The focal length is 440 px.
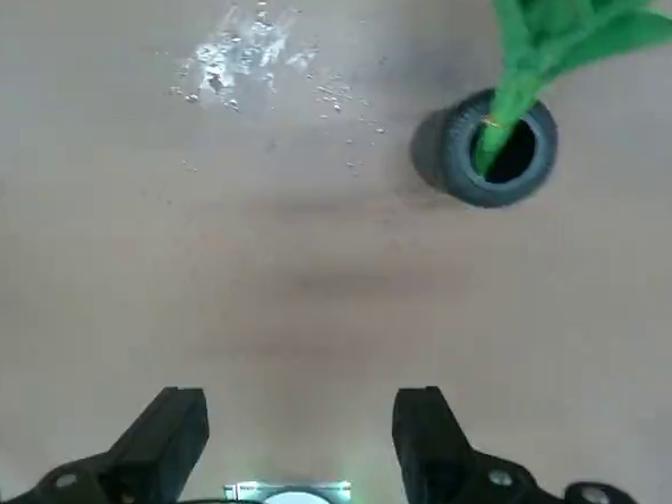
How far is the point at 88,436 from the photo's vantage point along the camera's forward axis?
652 mm

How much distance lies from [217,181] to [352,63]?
0.701ft

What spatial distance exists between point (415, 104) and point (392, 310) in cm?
26.3

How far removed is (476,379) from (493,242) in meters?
0.202

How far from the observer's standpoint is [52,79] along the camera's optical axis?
50.9cm

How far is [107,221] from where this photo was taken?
21.90 inches

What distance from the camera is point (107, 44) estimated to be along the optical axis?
498 mm

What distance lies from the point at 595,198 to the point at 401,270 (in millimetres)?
256

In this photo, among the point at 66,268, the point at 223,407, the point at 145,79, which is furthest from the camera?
the point at 223,407

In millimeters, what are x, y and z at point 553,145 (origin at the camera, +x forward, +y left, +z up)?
(343, -170, 83)

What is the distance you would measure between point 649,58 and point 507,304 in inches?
12.94

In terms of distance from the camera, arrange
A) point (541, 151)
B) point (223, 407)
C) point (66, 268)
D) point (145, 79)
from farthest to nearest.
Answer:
point (223, 407)
point (66, 268)
point (145, 79)
point (541, 151)

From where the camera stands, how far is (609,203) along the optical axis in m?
0.547

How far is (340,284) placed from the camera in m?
0.580

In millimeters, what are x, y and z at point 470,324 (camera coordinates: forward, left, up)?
(596, -183, -99)

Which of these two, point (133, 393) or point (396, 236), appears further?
point (133, 393)

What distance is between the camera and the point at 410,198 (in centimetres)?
54.7

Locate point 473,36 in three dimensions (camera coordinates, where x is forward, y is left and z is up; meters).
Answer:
(0.496, -0.154, 0.243)

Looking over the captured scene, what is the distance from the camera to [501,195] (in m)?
0.351

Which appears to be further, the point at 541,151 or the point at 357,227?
the point at 357,227

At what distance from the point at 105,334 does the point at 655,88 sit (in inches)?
29.95

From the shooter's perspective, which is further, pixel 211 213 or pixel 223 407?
pixel 223 407

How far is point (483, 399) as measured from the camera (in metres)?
0.630
